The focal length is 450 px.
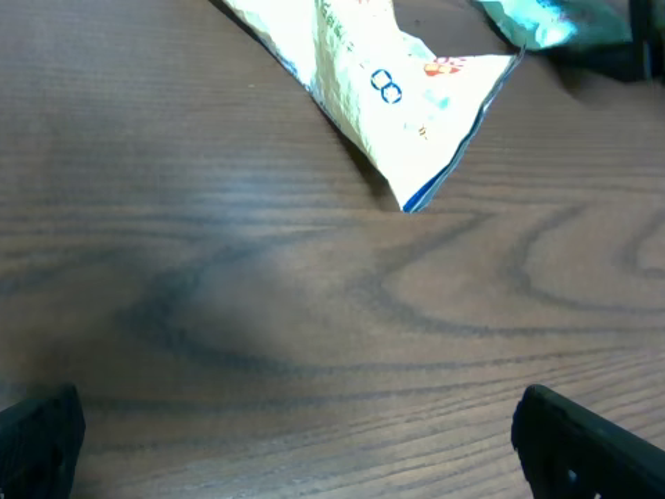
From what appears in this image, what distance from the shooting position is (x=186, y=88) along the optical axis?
245 millimetres

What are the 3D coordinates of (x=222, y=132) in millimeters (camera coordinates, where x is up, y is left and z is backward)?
(64, 61, -242)

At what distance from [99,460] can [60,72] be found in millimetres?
189

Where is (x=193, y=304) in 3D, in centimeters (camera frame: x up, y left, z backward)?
(-2.5, 6.4, -20.1)

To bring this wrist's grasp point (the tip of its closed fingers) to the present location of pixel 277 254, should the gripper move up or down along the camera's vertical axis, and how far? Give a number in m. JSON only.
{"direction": "up", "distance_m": 0.032}

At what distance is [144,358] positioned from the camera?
0.607 ft

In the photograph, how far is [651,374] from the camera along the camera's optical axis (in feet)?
0.937

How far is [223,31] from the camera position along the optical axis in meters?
0.271

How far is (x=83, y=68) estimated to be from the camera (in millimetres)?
227

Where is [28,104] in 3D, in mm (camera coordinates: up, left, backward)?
(71, 149, -208)

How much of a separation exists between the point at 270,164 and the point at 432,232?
0.102 meters

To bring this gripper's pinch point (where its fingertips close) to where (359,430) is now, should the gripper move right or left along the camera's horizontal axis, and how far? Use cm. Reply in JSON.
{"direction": "right", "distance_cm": 2.1}

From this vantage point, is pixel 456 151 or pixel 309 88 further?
pixel 309 88

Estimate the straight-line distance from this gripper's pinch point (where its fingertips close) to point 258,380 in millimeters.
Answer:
110

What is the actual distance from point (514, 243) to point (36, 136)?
0.272 m

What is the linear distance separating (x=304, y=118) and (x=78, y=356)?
175 mm

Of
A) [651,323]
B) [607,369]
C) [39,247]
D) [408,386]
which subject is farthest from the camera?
[651,323]

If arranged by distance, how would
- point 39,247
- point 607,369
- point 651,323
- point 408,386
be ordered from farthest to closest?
1. point 651,323
2. point 607,369
3. point 408,386
4. point 39,247

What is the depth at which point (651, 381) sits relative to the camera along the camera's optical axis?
28.4 cm

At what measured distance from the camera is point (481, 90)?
0.247 meters

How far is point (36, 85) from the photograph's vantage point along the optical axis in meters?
0.213

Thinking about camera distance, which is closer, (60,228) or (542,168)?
(60,228)

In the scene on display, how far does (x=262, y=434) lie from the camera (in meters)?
0.191

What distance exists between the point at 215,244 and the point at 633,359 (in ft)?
0.847

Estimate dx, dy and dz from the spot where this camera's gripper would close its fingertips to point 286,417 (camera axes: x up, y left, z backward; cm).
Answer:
(-4.0, 1.2, -10.3)

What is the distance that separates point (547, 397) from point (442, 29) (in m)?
0.328
